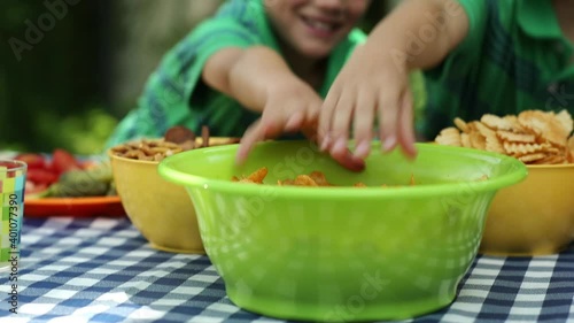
Estimate how far from the lens the yellow bowl near (158, 204) is. In millimeters, please. Tell me briefly.
=> The yellow bowl near (158, 204) sits about 1004 mm away.
Length of the bowl rim near (351, 192), in millimeters? Tell me briefly.
=> I'd say 256 mm.
